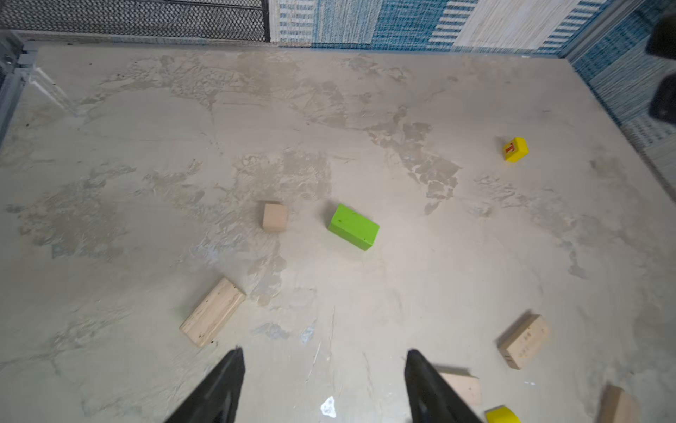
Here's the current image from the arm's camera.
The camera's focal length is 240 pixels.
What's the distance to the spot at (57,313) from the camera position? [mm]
248 mm from the camera.
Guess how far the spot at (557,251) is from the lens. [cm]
I'd estimate 37.5 cm.
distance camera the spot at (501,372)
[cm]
29.4 cm.
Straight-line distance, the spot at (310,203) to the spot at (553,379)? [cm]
Straight line: 37.8 cm.
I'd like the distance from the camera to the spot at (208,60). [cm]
41.8 cm or so.
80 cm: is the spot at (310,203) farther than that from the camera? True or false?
False.
